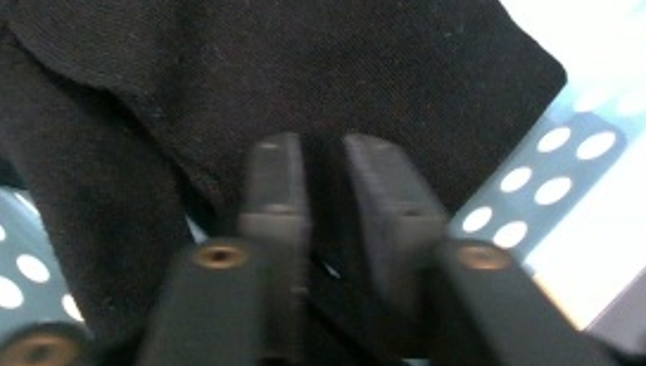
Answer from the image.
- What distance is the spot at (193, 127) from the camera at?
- About 4.1 in.
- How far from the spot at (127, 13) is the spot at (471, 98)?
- About 3.4 in.
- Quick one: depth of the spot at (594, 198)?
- About 4.7 in.
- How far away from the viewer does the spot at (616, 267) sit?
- About 4.1 in.
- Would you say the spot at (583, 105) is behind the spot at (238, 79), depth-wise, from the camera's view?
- Yes.
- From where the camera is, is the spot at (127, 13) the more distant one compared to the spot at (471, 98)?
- No.
